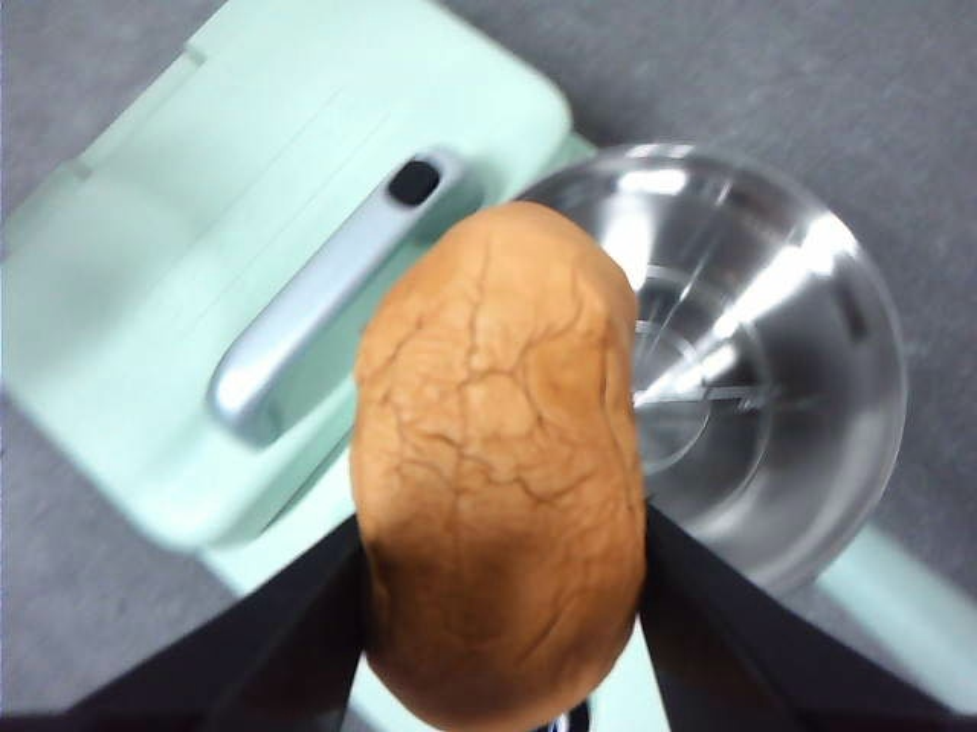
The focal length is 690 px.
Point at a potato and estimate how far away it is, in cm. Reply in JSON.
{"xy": [499, 502], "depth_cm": 9.7}
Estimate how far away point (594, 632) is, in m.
0.099
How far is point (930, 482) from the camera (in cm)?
34.8
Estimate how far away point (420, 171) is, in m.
0.259
